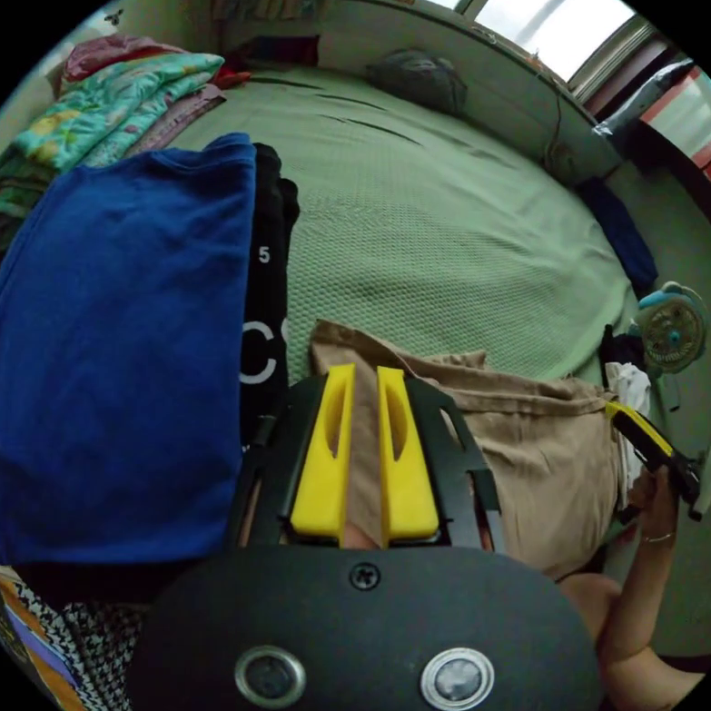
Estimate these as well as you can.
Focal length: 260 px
Query: Checking: how far is pixel <169, 221> from my camera right now?
Result: I'd say 0.185 m.
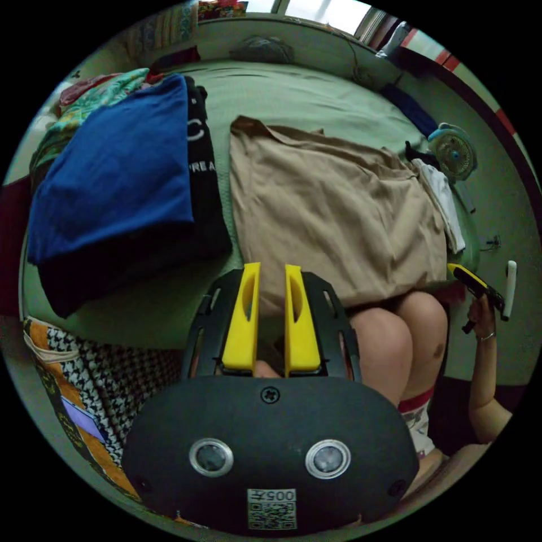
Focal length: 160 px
Query: Checking: how far is pixel <254, 252> from my camera right now?
Result: I'd say 0.293 m.
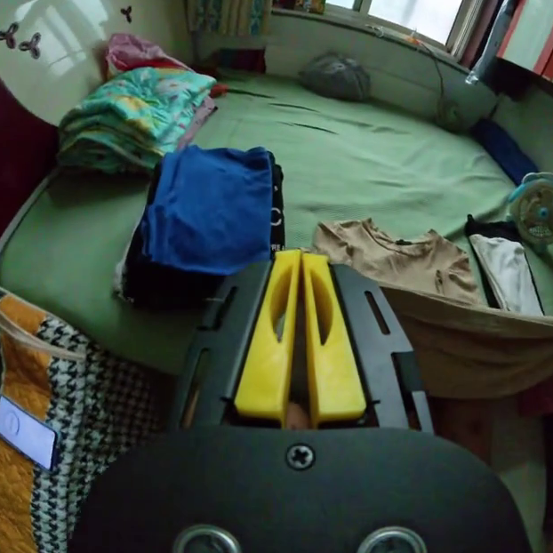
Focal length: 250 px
Query: Checking: how far is pixel <511, 259> from my camera right now?
Result: I'd say 0.742 m.
